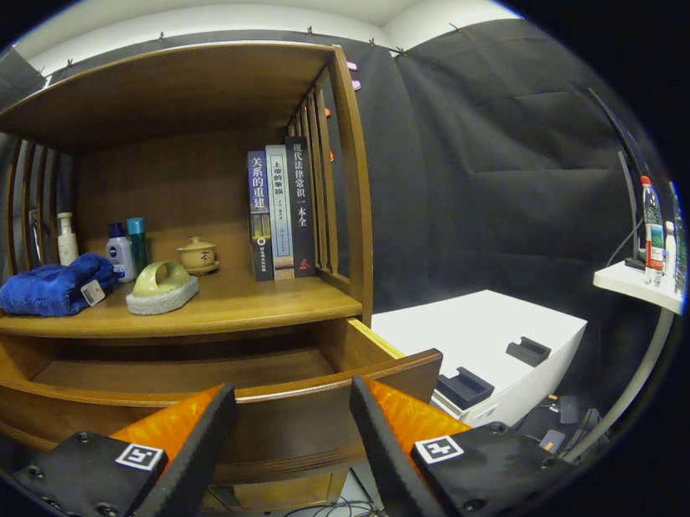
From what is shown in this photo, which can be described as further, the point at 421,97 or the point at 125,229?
the point at 421,97

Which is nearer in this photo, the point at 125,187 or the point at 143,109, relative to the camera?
the point at 143,109

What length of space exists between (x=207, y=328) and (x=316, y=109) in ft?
1.29

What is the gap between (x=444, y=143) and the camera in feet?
3.76

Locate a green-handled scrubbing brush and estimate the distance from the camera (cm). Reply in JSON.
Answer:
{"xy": [162, 287], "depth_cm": 27.7}

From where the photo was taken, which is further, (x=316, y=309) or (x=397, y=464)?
(x=316, y=309)

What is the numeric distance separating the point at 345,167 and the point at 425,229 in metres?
0.99

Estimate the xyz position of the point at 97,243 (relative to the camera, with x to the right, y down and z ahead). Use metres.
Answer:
(-0.580, -0.058, 0.452)

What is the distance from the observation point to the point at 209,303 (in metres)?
0.31

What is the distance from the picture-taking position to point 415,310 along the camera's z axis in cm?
66.1

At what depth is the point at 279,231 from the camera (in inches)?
17.26

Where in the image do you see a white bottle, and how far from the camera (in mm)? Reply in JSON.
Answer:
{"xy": [66, 238], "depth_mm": 340}

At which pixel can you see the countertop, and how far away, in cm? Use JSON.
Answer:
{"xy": [248, 304], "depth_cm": 31.0}

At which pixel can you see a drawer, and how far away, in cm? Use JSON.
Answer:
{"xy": [282, 419], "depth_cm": 12.3}

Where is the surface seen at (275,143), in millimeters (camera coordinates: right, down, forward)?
(-154, -328, 599)

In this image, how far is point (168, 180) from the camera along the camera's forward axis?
51.3 centimetres

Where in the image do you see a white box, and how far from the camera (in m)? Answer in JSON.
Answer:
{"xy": [480, 340], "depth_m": 0.460}

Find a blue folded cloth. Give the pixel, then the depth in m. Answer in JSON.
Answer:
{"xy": [55, 287], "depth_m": 0.198}

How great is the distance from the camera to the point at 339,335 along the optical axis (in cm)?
32.4

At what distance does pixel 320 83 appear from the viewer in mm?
358

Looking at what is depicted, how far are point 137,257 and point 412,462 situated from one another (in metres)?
0.59

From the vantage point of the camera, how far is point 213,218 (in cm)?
56.7

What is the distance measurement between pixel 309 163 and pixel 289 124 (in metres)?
0.22
